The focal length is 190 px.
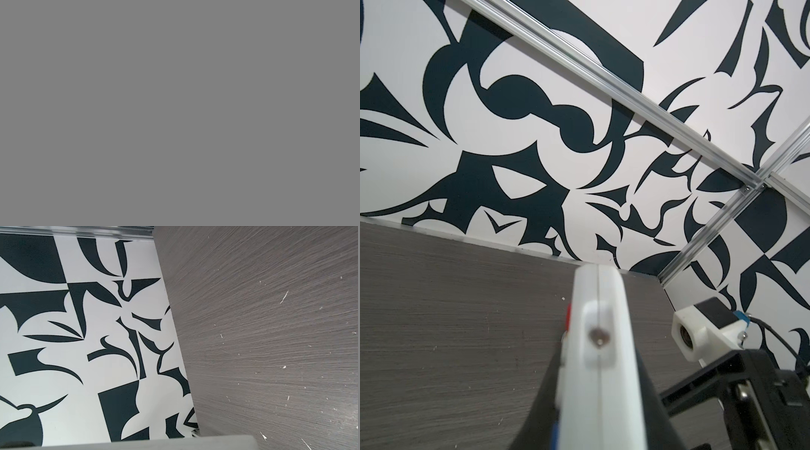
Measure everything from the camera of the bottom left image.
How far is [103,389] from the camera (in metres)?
0.638

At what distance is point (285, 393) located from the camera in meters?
0.339

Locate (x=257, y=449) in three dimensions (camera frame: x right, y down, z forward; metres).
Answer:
(0.046, 0.061, 0.101)

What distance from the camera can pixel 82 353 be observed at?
62.8cm

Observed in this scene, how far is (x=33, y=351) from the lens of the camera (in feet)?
1.894

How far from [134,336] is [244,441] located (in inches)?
24.84

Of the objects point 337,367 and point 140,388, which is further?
point 140,388

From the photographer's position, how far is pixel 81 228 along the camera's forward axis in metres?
0.655

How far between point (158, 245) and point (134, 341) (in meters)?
0.315

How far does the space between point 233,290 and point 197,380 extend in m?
0.320

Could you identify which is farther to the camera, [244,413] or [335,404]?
[244,413]

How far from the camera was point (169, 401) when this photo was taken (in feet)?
2.383

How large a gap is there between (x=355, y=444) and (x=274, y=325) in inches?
8.42

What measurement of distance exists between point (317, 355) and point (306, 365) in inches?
1.01

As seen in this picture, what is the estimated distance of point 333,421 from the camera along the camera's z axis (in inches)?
10.54

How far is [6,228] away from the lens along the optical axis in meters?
0.579

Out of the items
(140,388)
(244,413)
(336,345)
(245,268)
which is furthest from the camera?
(140,388)

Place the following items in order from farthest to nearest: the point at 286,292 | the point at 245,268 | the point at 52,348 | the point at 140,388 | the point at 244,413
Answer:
the point at 140,388 → the point at 52,348 → the point at 244,413 → the point at 245,268 → the point at 286,292

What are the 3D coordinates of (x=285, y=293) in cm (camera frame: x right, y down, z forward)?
(18.0, -7.0, 31.1)

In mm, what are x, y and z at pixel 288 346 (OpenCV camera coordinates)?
(195, 15, 319)

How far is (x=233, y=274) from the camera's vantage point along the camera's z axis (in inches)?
15.96

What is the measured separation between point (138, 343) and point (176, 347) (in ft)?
0.483

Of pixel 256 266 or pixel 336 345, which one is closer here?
pixel 336 345
